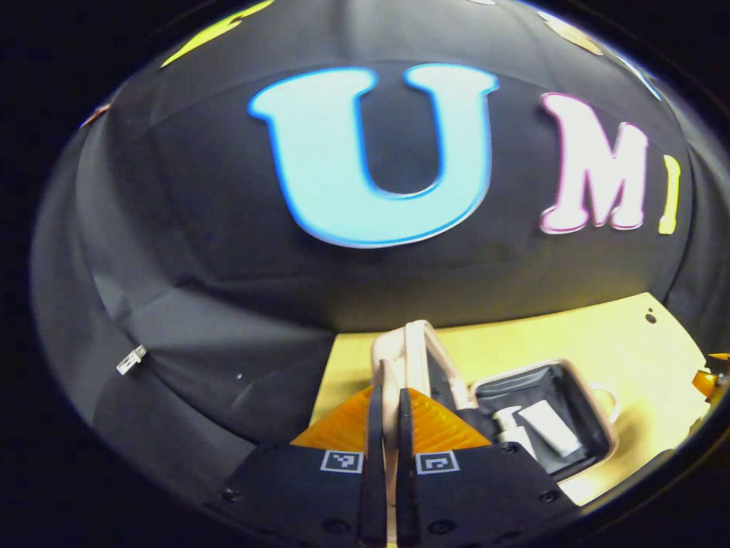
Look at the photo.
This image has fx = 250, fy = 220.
the spot at pixel (450, 307) distance to camera (centimeters) = 45.5
the spot at pixel (398, 171) distance to camera (centimeters) = 28.3
the spot at pixel (484, 240) distance to camera (centimeters) = 34.1
